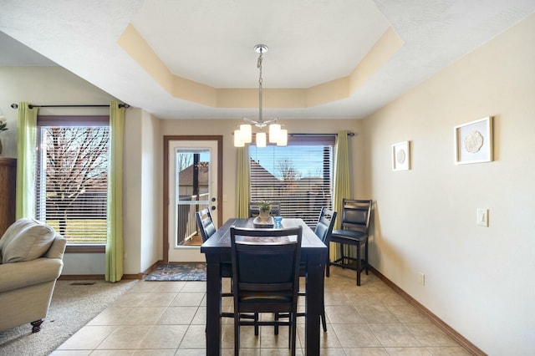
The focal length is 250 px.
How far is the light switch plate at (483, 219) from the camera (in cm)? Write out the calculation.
Opposite edges: (482, 208), (482, 226)
Actual size ≈ 14.0 cm
Size in the image = 226 - 208 = 18 px
Distance from the camera = focal length * actual size / size in the image = 250 * 14.0 / 18 = 194.4 cm
